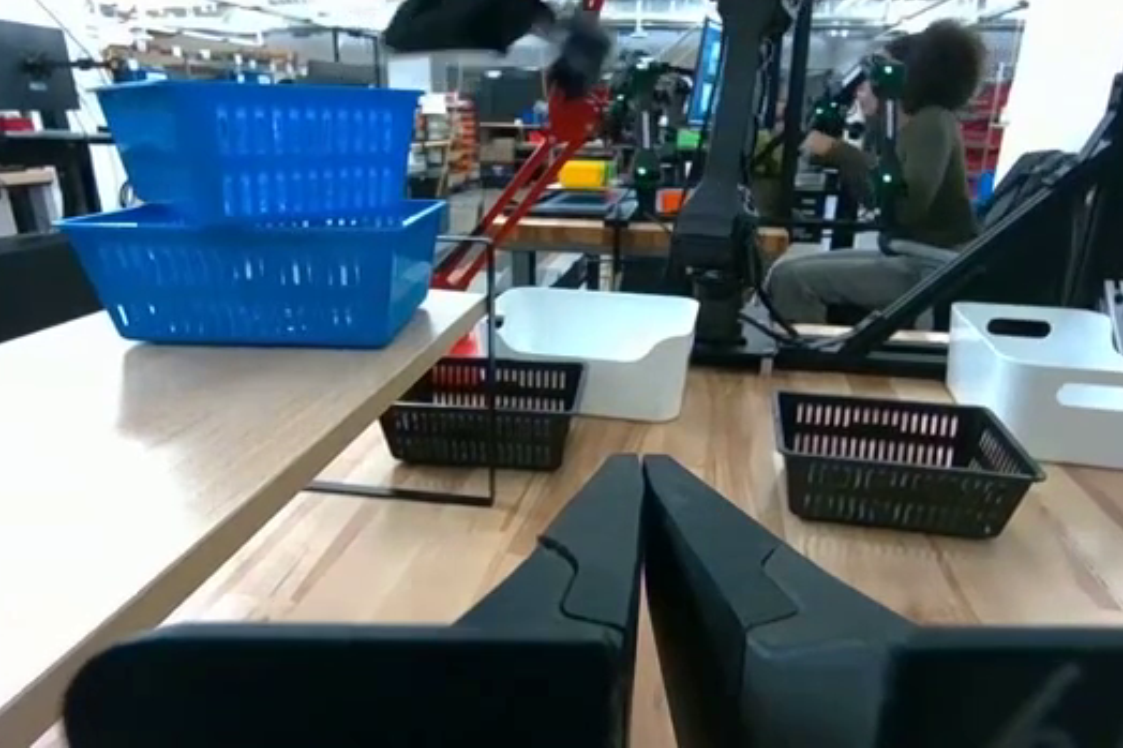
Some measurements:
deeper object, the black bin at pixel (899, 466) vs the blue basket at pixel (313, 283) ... The black bin
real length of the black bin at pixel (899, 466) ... 15.0 cm
